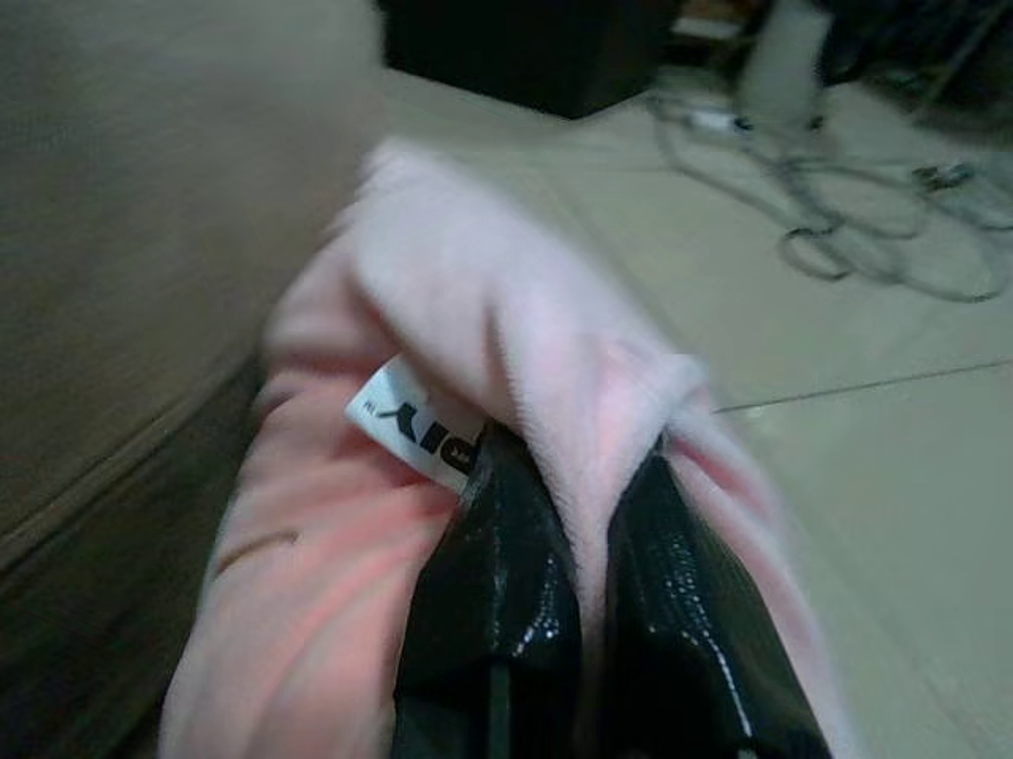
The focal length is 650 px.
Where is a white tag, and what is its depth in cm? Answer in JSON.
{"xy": [431, 430], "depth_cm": 11.4}
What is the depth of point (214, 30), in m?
0.207
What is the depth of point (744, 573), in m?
0.066
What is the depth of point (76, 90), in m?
0.160
